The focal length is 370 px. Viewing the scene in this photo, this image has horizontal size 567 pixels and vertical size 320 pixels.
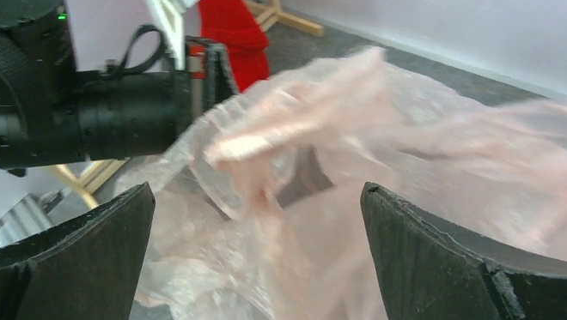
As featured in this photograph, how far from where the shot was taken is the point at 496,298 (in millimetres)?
69

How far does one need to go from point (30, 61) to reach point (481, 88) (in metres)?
0.690

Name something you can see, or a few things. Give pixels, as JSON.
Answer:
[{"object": "bag", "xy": [379, 166]}]

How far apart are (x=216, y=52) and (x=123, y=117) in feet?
0.227

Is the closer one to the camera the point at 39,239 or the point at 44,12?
the point at 39,239

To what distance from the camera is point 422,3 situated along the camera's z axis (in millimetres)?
681

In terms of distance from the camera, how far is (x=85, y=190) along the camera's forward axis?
2.318 ft

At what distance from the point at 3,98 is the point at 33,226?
2.174 ft

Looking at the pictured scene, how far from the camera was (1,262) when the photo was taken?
0.226 ft

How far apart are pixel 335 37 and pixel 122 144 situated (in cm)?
68.6

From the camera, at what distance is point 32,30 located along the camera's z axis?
15.4 cm

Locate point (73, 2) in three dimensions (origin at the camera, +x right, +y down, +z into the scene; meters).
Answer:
(-0.389, -0.293, 0.653)

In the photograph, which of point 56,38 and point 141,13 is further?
point 141,13

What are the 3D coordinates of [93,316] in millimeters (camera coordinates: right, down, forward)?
(-50, 41, 95)

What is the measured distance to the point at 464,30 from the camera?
67.0 centimetres

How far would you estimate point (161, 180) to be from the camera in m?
0.213

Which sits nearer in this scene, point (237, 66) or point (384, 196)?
point (384, 196)

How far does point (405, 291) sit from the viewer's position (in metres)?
0.110
